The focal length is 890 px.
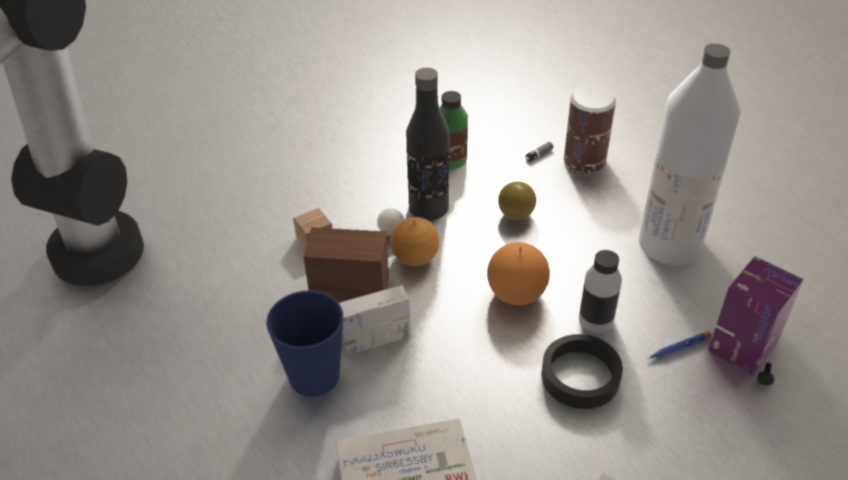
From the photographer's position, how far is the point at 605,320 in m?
1.12

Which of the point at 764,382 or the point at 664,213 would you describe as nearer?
the point at 764,382

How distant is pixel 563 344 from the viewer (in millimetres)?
1093

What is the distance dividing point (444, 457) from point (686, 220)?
1.502 ft

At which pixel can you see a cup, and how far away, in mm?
(308,328), 1080 mm

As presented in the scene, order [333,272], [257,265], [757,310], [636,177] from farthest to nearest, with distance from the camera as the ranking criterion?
[636,177] → [257,265] → [333,272] → [757,310]

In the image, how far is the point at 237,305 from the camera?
1177 millimetres

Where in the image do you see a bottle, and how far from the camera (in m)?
(600, 292), 1.083 m

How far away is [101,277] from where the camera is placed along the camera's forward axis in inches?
47.10

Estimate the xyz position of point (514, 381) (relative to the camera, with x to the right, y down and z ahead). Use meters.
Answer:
(0.110, 0.172, 1.080)

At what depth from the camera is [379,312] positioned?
108.0 centimetres

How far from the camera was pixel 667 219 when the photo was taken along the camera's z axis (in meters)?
1.17

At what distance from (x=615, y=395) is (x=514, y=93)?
63.5 centimetres

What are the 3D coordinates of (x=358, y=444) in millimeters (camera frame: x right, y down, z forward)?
(-72, 225, 978)

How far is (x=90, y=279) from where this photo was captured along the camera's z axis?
3.916 feet

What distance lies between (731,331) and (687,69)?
25.69 inches

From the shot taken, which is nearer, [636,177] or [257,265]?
[257,265]

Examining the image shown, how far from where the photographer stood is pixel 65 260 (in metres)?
1.19

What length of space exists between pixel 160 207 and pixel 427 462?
0.61m
